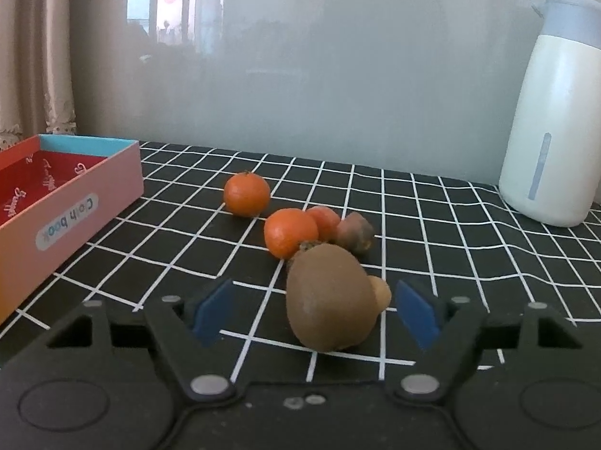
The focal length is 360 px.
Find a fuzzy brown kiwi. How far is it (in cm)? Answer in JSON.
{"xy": [331, 297], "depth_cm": 17.2}
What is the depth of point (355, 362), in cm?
18.0
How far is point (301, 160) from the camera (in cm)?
45.7
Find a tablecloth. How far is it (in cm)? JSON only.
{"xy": [468, 256], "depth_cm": 28.4}
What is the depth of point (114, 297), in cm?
20.0
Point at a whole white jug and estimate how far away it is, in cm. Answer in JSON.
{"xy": [558, 122], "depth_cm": 30.6}
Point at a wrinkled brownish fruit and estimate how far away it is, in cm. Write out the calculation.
Pixel: (355, 233)
Edge pixels: (339, 224), (372, 243)
Span in pixels = √((372 − 339)² + (243 − 224)²) = 38 px
Real span ≈ 3.0 cm
Depth = focal length × real span ÷ span in pixels = 360 × 3.0 ÷ 38 = 28.4 cm
